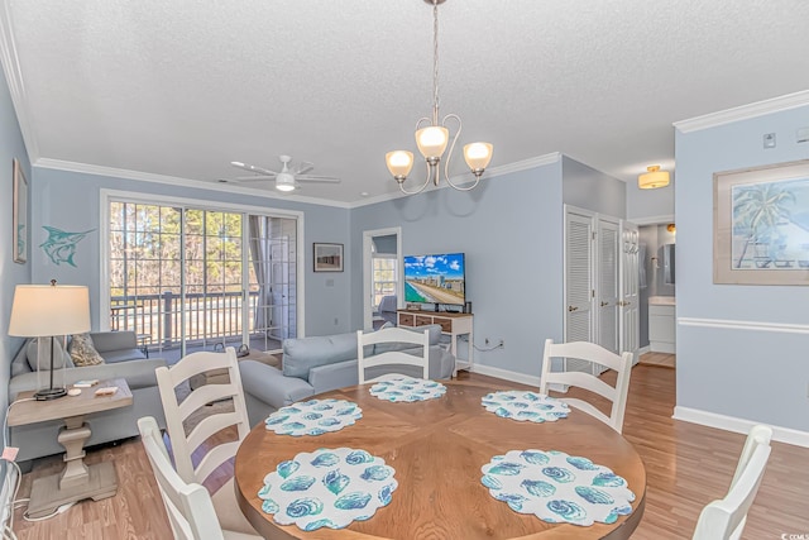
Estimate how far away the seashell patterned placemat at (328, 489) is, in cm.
100.8
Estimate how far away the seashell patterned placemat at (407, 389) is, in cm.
184.4
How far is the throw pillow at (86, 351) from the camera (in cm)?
333.1
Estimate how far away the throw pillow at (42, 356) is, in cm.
279.3
